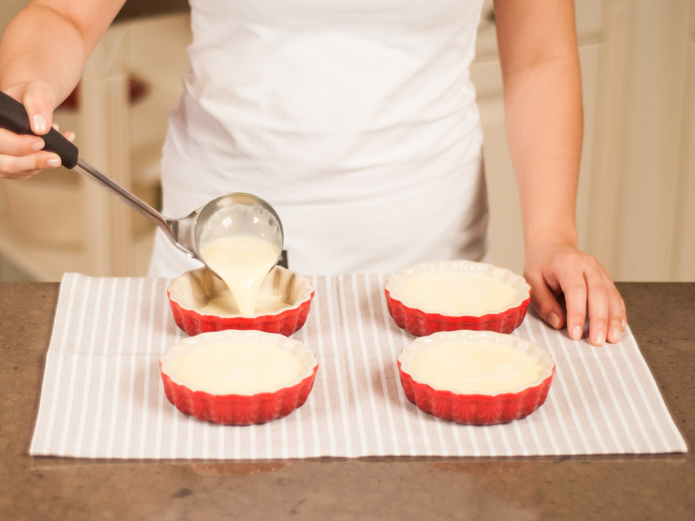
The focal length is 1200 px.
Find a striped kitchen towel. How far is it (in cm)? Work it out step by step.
Position in the image: (340, 399)
Edges: (49, 370), (671, 419)
Size in pixels = √((671 − 49)² + (419 − 370)²) = 624 px
True size ≈ 48.5 cm
Distance from the camera = focal length × true size ÷ size in pixels = 1200 × 48.5 ÷ 624 = 93.3 cm
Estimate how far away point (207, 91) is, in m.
1.188
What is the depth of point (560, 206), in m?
1.157
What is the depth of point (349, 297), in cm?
110.0
